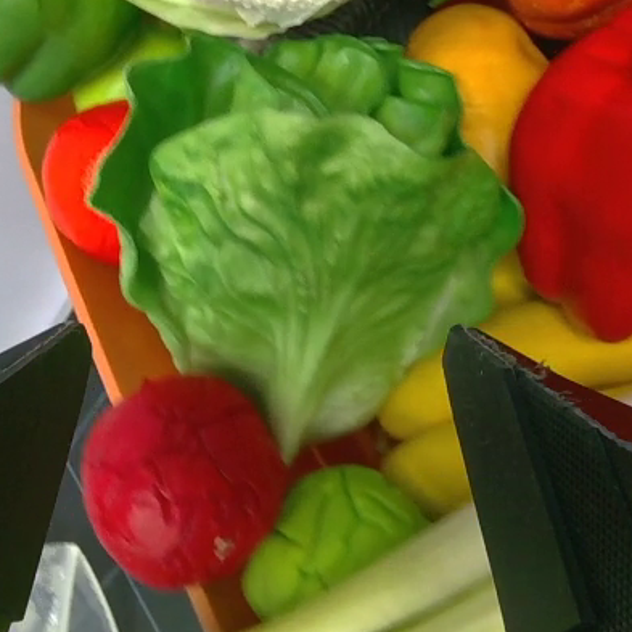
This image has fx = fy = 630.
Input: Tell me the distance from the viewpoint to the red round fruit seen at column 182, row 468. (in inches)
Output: The depth is 7.3 in.
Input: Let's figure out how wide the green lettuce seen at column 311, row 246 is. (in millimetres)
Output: 109 mm
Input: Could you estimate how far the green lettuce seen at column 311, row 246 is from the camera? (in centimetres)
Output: It's about 17.7 cm away.
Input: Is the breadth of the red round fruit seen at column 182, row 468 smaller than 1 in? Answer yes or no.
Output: no
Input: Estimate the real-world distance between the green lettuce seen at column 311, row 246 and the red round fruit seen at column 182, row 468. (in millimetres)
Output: ~75 mm
